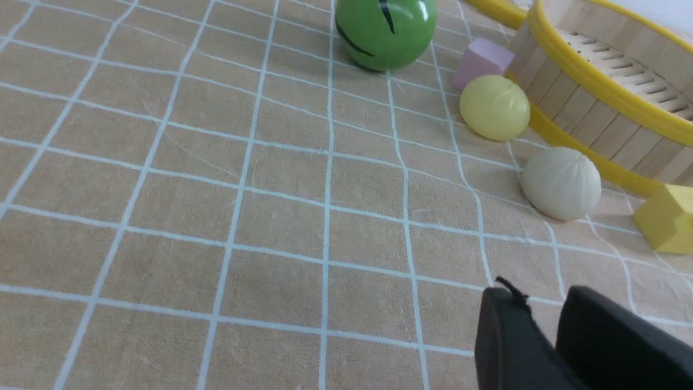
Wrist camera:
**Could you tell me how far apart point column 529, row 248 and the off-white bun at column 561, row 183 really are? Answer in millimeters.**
53 mm

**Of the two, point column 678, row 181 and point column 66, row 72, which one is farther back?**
Point column 678, row 181

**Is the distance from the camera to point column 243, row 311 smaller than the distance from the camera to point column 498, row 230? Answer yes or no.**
Yes

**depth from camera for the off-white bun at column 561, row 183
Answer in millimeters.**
326 mm

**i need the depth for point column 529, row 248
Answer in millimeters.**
307 mm

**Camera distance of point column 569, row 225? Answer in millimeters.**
337 mm

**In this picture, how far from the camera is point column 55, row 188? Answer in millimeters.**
234 mm

